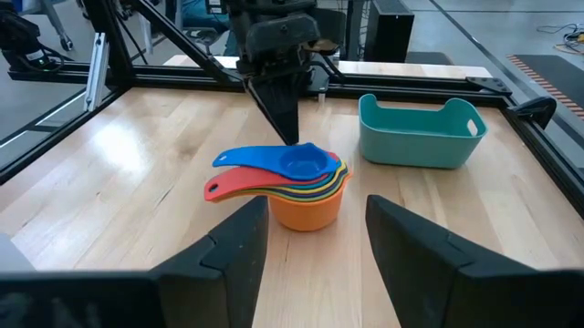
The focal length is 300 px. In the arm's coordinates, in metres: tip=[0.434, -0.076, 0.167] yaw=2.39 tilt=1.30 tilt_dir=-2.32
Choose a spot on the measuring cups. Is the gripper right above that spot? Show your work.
Measuring cups: at (306, 195)
Going straight down, the gripper lands: below the picture
Gap right in the picture ≈ 0.002 m
Gap up in the picture ≈ 0.131 m
Picture right, in the arm's axes = (cos(yaw), sin(yaw)) = (cos(2.39), sin(2.39)) = (-0.731, 0.683)
Picture up, in the arm's axes = (-sin(yaw), cos(yaw)) = (-0.683, -0.731)
Move = gap right × picture right + gap up × picture up = 0.002 × (-0.731, 0.683) + 0.131 × (-0.683, -0.731) = (-0.091, -0.094) m
Target = tip + move = (0.434, -0.076) + (-0.091, -0.094) = (0.343, -0.170) m
Distance to move = √((-0.091)² + (-0.094)²) = 0.131 m
Lined up (within 0.02 m)? 0.131 ≥ 0.02, so no
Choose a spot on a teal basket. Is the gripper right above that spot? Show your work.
Teal basket: at (420, 137)
Going straight down, the gripper lands: below the picture
Gap right in the picture ≈ 0.145 m
Gap up in the picture ≈ 0.229 m
Picture right, in the arm's axes = (cos(yaw), sin(yaw)) = (cos(2.39), sin(2.39)) = (-0.731, 0.683)
Picture up, in the arm's axes = (-sin(yaw), cos(yaw)) = (-0.683, -0.731)
Move = gap right × picture right + gap up × picture up = 0.145 × (-0.731, 0.683) + 0.229 × (-0.683, -0.731) = (-0.262, -0.068) m
Target = tip + move = (0.434, -0.076) + (-0.262, -0.068) = (0.172, -0.144) m
Distance to move = √((-0.262)² + (-0.068)²) = 0.271 m
Lined up (within 0.02 m)? 0.271 ≥ 0.02, so no
